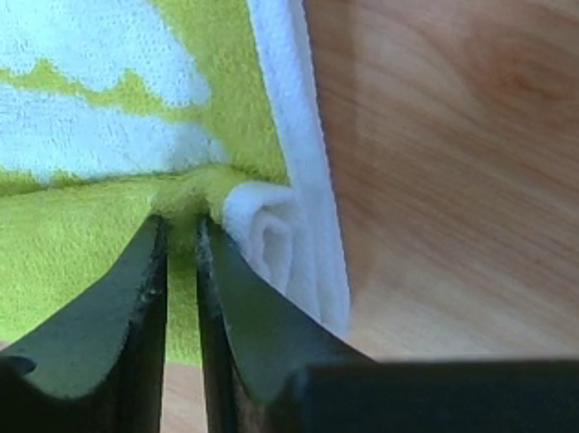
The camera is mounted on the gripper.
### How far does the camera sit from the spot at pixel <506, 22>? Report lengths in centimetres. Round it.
11 centimetres.

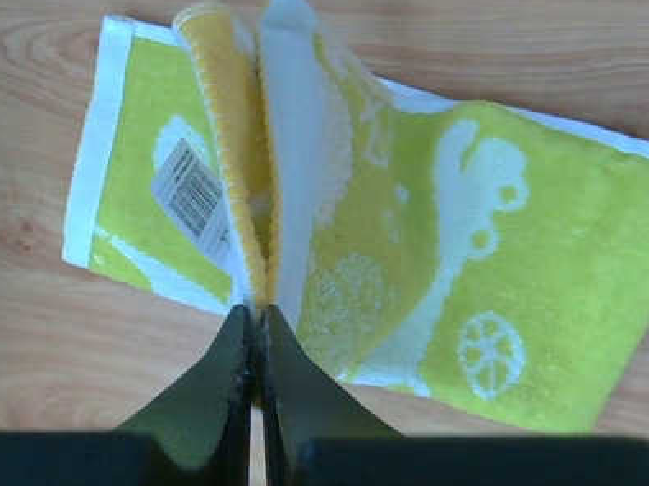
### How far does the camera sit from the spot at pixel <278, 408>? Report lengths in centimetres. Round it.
9 centimetres.

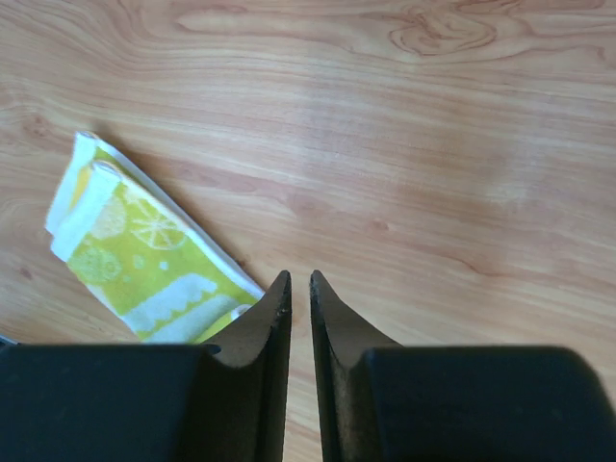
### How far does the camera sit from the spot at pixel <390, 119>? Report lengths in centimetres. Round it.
19 centimetres.

